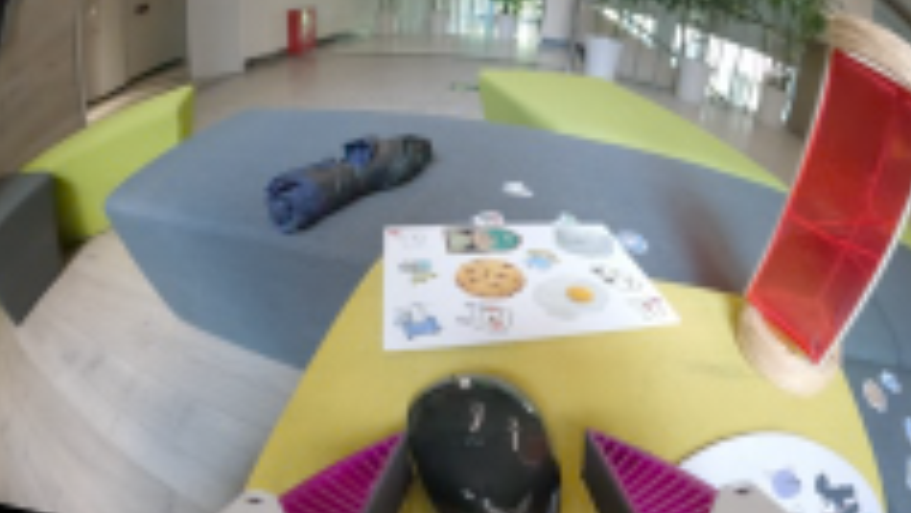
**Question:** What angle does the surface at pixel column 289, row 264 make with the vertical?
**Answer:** Approximately 11 deg

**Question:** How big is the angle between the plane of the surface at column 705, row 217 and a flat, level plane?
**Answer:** Approximately 2 deg

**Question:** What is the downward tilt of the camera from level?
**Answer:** Approximately 34 deg

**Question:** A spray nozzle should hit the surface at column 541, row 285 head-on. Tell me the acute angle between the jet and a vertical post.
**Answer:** Approximately 1 deg

